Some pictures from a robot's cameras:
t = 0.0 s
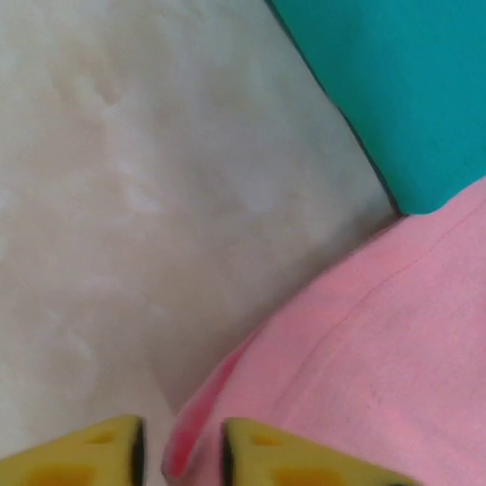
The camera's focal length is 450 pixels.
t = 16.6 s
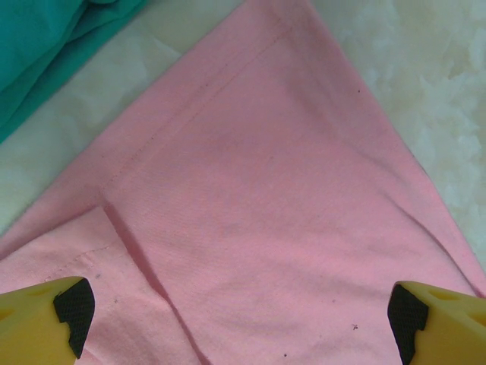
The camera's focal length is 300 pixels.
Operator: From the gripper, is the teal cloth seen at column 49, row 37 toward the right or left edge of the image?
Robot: left
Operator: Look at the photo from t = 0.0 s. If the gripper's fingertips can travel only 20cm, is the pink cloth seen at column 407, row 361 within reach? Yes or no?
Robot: Yes.
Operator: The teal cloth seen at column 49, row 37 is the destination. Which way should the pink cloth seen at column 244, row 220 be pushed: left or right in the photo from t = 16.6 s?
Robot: left
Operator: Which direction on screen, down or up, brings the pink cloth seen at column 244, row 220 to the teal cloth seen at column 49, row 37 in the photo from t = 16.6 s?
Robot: up
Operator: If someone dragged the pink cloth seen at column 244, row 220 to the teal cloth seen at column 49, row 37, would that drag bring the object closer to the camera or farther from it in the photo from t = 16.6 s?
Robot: closer
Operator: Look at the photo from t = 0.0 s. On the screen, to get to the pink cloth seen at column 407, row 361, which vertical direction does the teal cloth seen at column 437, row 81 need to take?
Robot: down
